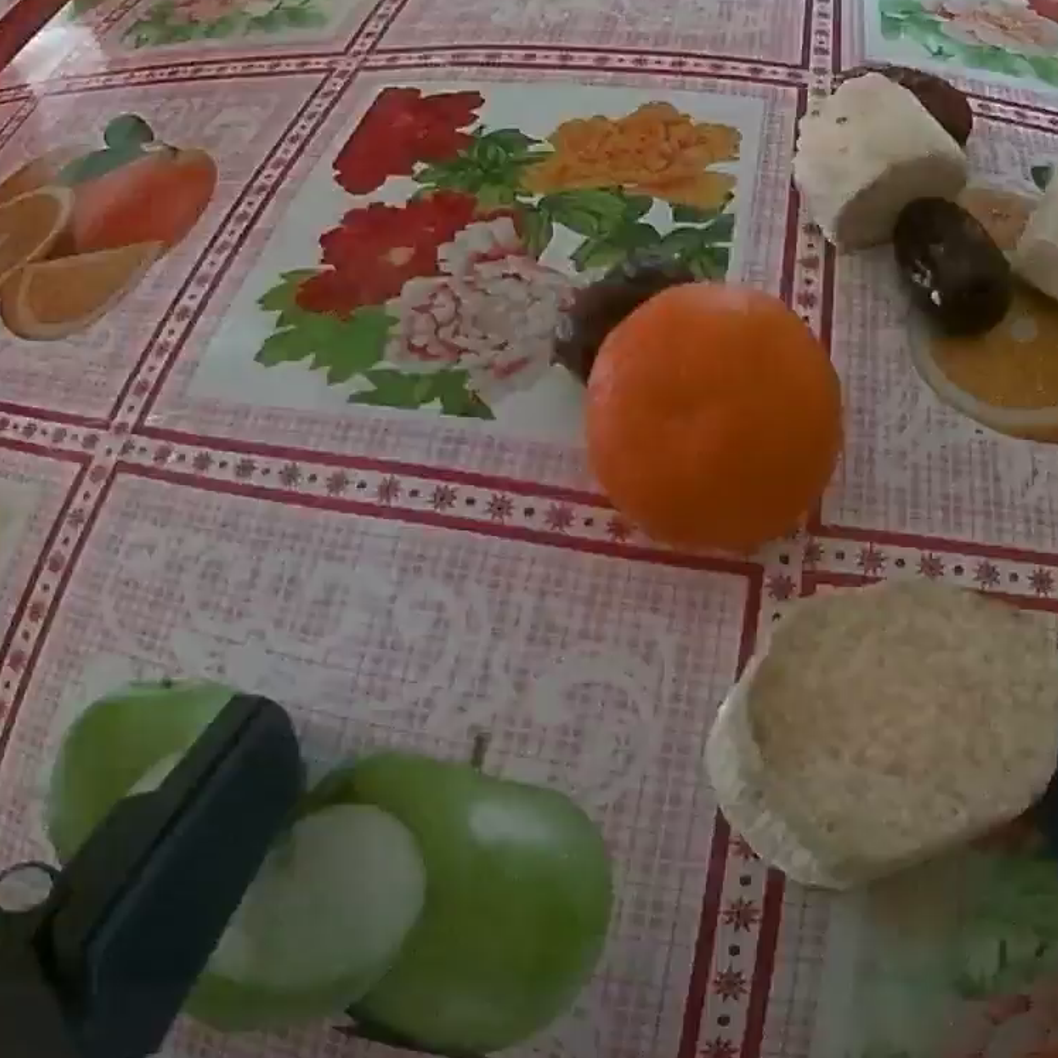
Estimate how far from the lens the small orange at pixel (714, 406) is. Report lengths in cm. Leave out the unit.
11.2

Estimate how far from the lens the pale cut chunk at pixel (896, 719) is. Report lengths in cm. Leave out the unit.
8.6

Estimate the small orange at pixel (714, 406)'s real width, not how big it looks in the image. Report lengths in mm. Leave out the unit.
35

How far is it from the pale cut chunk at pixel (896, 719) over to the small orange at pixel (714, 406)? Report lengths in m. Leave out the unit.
0.046

